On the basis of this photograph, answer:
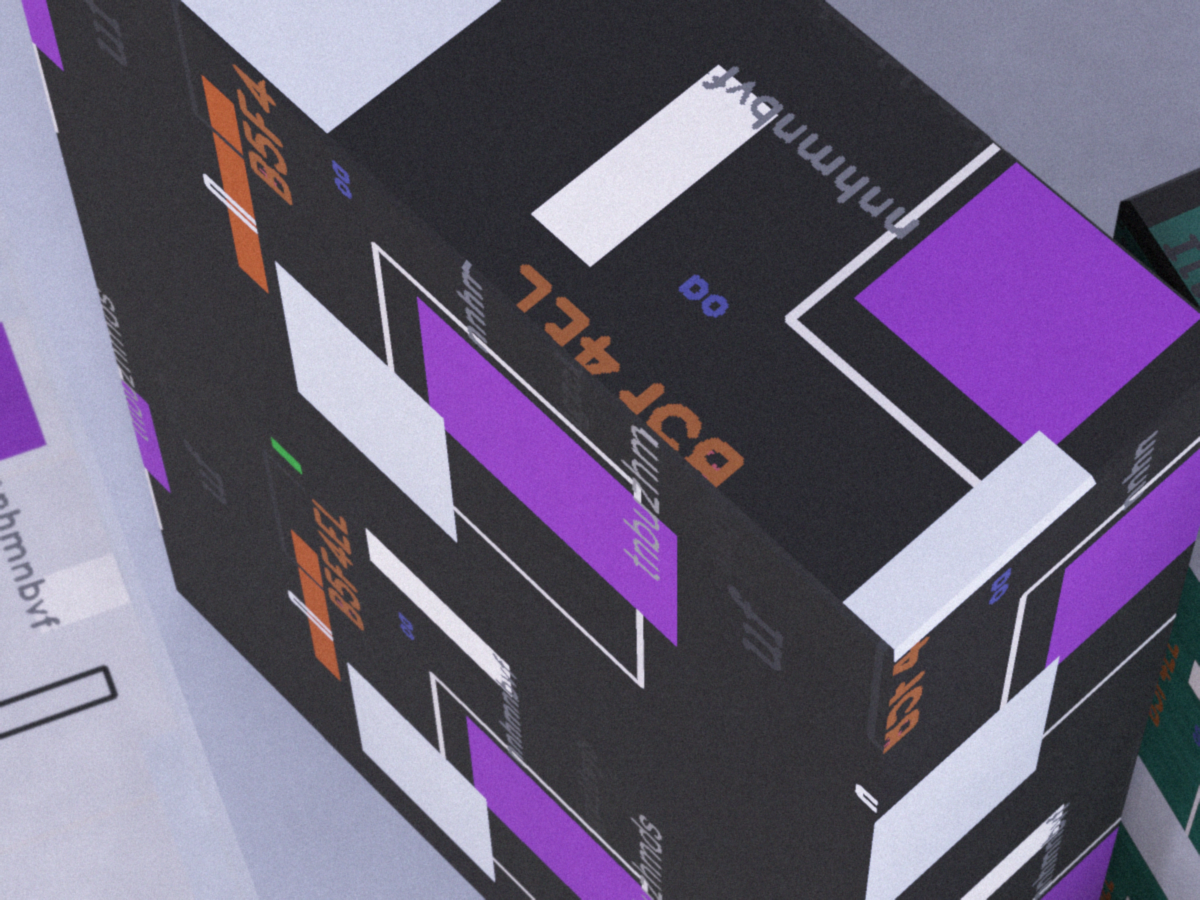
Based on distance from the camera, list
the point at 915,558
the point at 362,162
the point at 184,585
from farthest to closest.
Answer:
the point at 184,585 > the point at 362,162 > the point at 915,558

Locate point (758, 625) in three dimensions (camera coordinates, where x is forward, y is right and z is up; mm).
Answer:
(415, 18, -20)

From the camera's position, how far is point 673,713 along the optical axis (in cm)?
45.9

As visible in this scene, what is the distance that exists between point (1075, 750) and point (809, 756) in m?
0.059

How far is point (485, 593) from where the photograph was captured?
489 millimetres

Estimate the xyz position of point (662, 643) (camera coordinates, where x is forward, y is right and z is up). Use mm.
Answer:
(445, 8, -24)

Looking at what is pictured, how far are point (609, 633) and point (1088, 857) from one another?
4.01 inches

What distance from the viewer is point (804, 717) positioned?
422 mm

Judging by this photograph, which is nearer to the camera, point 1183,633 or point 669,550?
point 669,550

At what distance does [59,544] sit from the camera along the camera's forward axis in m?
1.606

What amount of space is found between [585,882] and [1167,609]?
12.0cm

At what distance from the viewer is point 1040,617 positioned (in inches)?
16.52

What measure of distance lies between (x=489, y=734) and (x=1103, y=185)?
0.194 m

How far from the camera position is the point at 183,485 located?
578mm

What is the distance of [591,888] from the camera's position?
0.544 m

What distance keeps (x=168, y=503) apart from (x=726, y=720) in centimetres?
17.3

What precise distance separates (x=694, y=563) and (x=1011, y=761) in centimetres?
6.0

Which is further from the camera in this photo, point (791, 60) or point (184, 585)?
point (184, 585)

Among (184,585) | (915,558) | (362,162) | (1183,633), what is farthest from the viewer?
(184,585)

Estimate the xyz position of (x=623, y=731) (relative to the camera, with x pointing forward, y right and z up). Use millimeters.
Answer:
(481, 3, -37)

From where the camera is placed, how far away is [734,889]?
488mm

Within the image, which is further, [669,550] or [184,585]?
[184,585]

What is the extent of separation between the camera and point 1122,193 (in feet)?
2.183
